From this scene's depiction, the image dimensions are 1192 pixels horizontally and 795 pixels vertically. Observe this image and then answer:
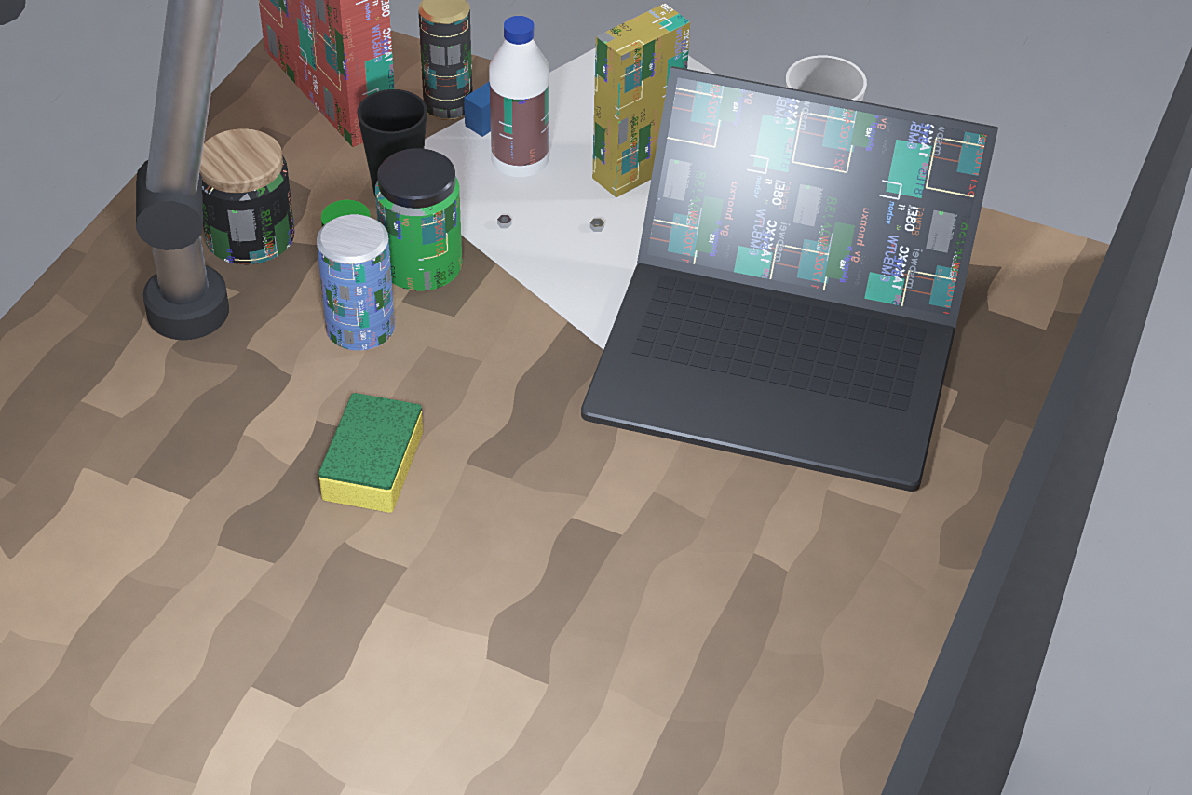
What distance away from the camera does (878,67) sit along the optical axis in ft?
12.235

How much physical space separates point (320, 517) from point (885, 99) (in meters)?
2.080

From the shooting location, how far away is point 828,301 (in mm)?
2019

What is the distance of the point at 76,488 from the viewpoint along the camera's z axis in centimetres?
185.4

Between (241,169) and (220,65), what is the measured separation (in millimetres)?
1780

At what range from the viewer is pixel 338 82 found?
84.20 inches

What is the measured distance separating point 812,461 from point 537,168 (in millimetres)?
480

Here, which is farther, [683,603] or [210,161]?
[210,161]

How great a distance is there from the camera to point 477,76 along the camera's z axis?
226.8cm

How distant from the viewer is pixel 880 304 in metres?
2.009

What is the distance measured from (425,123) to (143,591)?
22.32 inches

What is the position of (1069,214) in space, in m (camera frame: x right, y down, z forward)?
(0.792, -0.306, 3.467)

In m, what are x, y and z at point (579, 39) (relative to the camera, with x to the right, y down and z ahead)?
(-0.030, -0.651, 3.769)

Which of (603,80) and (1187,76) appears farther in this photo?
(603,80)

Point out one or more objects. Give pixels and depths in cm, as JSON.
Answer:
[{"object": "laptop", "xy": [796, 278], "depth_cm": 202.1}, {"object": "can", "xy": [445, 56], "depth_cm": 214.9}]

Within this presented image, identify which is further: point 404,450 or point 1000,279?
point 1000,279

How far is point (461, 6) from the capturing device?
213.1 centimetres

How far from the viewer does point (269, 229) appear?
202.6 centimetres
